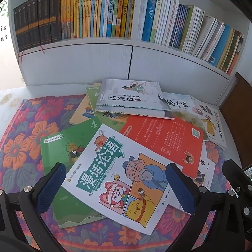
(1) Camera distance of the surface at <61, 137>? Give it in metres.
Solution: 0.269 metres
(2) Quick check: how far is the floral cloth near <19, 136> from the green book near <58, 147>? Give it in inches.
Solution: 6.1 inches
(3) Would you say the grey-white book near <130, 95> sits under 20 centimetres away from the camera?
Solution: no
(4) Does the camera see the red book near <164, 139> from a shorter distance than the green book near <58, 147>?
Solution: no
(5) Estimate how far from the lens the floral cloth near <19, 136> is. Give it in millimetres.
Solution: 250 millimetres
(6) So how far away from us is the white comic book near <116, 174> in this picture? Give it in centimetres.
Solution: 22.8 centimetres
